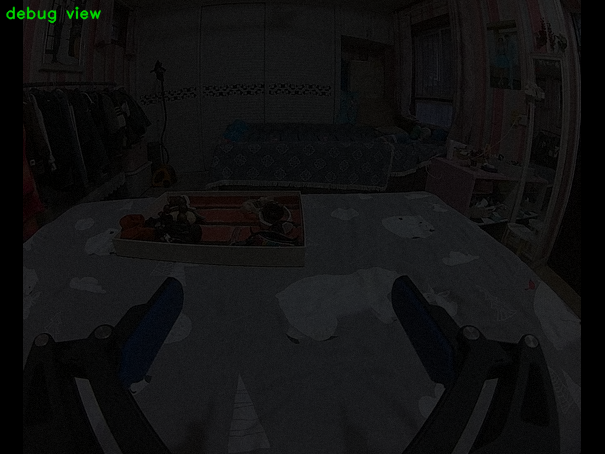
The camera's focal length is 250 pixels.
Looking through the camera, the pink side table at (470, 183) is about 1.46 metres away.
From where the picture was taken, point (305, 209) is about 0.55 metres away.
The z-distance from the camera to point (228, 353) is 0.23 metres.
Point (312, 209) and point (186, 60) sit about 3.51 metres from each other.
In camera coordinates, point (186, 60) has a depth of 2.71 metres.
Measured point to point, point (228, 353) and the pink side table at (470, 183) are 1.79 metres apart.
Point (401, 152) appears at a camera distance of 1.77 metres.
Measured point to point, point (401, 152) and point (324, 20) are 2.61 metres apart.
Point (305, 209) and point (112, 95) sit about 2.37 metres from each other.
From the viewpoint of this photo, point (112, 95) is 1.62 metres away.
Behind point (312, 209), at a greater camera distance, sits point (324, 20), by 2.20 metres.
